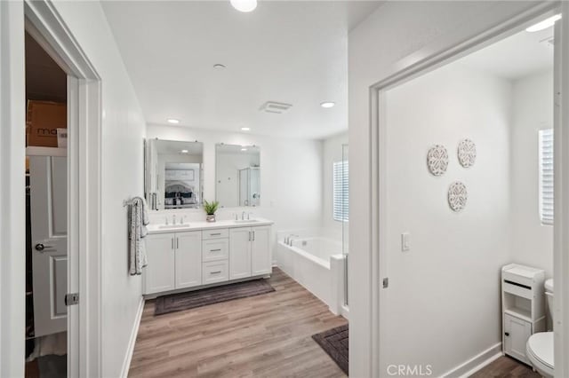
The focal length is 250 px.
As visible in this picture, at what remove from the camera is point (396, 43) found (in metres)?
1.28

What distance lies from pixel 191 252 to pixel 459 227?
3119 millimetres

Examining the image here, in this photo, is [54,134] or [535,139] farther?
[535,139]

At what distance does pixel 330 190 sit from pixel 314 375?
133 inches

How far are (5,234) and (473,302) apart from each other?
2710 mm

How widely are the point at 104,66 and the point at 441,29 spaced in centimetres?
171

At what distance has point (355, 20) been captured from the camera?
1456 millimetres

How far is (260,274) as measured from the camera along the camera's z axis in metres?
3.89

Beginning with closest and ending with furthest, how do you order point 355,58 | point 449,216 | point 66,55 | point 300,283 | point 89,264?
point 66,55
point 89,264
point 355,58
point 449,216
point 300,283

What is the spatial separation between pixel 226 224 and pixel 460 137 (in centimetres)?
310

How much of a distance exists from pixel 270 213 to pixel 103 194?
3386 millimetres

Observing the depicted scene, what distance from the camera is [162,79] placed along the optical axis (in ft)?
7.23

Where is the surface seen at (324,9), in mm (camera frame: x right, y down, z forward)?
(214, -976, 1345)

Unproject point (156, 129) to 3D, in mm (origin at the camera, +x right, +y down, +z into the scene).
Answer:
(-1964, -910, 3818)

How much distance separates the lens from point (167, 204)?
12.6 ft

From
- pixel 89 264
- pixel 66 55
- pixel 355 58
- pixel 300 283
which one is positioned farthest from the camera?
pixel 300 283

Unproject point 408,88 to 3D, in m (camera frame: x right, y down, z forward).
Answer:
(0.82, -0.67, 1.65)

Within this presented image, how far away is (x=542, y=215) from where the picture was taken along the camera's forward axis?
6.97 ft

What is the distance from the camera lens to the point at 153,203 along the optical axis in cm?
375

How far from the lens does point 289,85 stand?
7.68ft

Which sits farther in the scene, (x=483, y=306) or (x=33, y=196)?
(x=483, y=306)

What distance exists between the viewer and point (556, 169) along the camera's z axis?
747 millimetres

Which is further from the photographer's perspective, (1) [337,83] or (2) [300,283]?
(2) [300,283]
